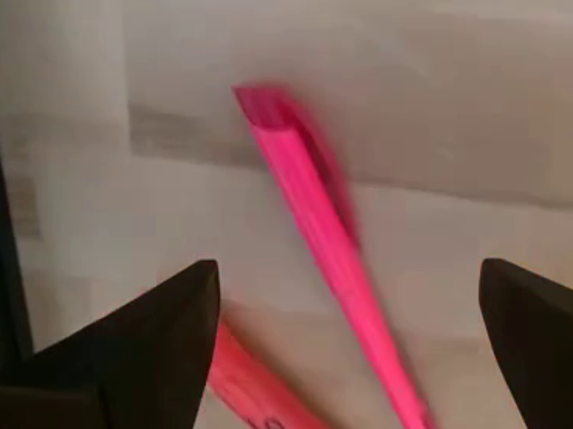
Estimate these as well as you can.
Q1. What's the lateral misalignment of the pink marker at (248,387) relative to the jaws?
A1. Left 30 mm.

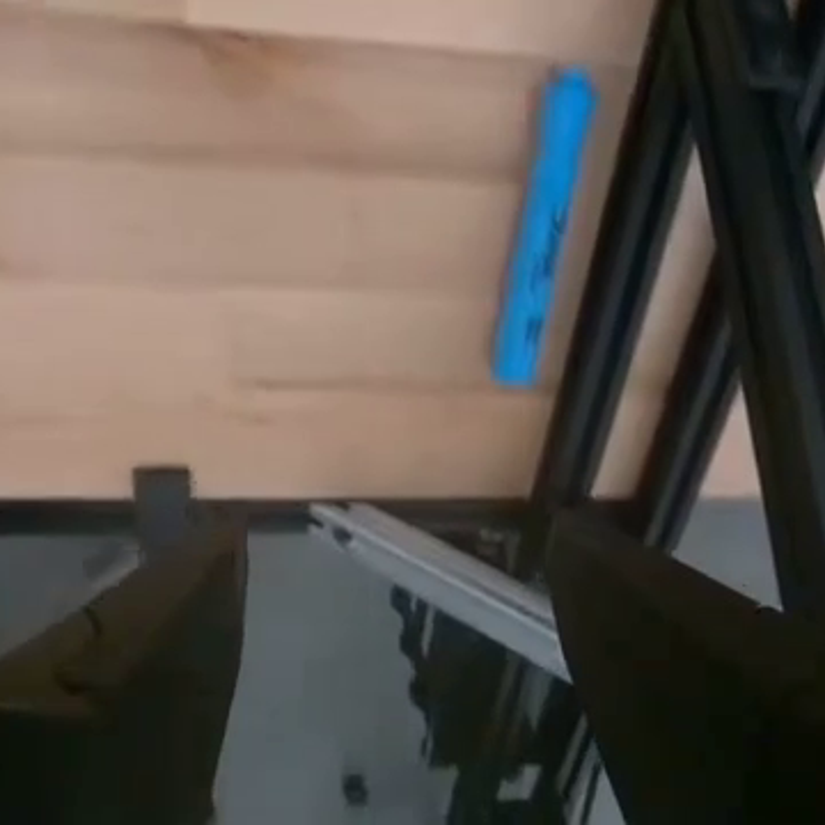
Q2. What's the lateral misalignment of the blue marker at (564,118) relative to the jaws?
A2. Right 74 mm.

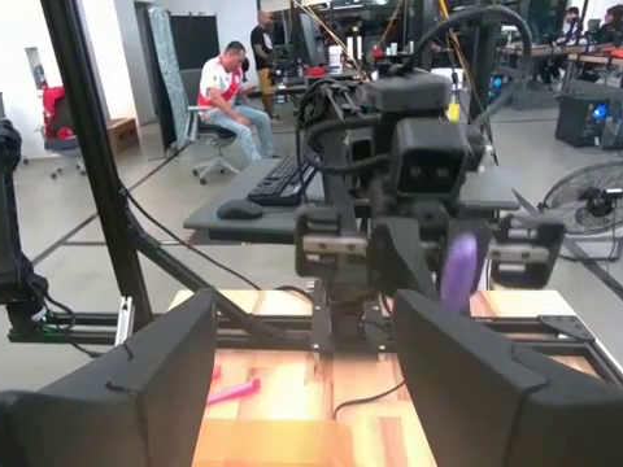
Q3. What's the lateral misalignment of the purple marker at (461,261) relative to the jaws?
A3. Right 105 mm.

